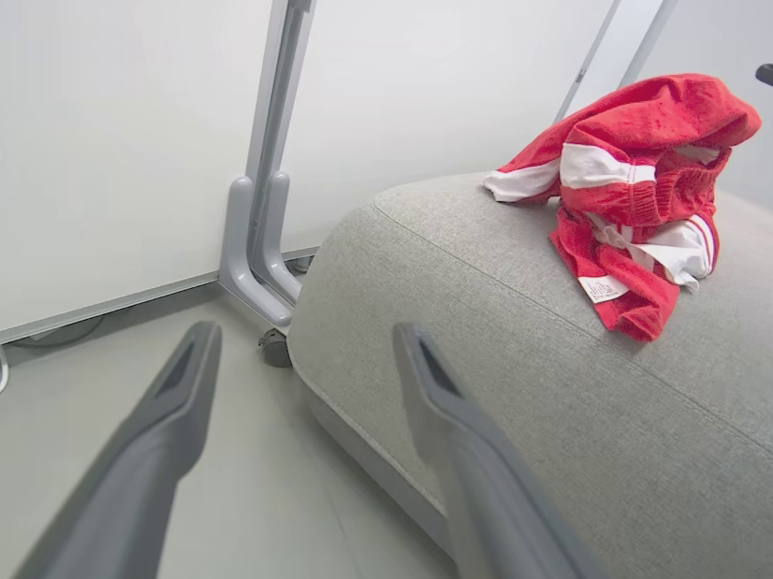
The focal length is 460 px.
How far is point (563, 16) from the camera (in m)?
1.06
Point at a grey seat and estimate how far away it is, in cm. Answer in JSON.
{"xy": [719, 441], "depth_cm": 28.4}
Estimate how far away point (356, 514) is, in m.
0.55
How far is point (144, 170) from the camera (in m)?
0.56
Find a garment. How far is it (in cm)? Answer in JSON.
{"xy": [632, 155], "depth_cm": 36.3}
